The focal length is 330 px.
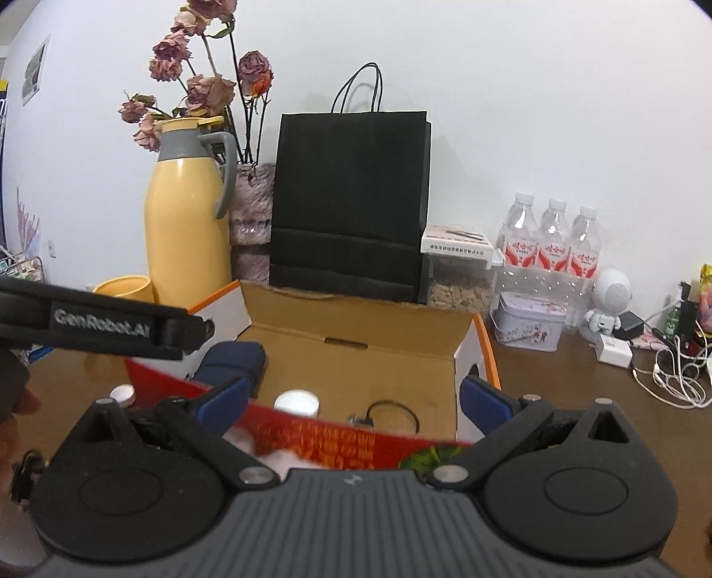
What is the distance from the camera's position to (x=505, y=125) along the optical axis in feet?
1.56

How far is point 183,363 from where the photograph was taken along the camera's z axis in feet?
1.08

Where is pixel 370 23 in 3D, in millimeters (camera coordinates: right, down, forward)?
(30, -523, 473)

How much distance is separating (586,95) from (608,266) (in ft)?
1.06

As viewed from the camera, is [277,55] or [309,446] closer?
[309,446]

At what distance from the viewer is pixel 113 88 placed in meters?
0.68

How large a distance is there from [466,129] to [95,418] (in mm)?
604

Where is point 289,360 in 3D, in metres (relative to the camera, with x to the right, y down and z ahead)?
(-0.081, 0.078, 0.399)

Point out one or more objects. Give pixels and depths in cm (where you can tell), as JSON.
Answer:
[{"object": "tin", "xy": [530, 322], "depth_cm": 44.1}, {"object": "black cable", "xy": [392, 415]}, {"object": "red packet", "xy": [339, 440], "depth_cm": 21.1}, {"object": "pouch", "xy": [231, 363], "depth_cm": 32.5}, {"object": "white lid", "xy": [296, 401], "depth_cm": 29.7}]

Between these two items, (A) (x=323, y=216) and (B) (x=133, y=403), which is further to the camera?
(A) (x=323, y=216)

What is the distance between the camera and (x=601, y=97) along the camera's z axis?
392 mm

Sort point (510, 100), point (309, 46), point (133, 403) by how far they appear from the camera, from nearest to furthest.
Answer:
point (133, 403) → point (510, 100) → point (309, 46)

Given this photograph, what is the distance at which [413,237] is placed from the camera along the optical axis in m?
0.48

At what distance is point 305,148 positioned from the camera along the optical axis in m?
0.49

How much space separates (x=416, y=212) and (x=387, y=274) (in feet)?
0.35

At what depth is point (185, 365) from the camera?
0.33 m

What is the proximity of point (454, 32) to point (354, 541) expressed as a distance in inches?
26.68

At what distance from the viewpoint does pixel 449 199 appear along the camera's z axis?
552 mm
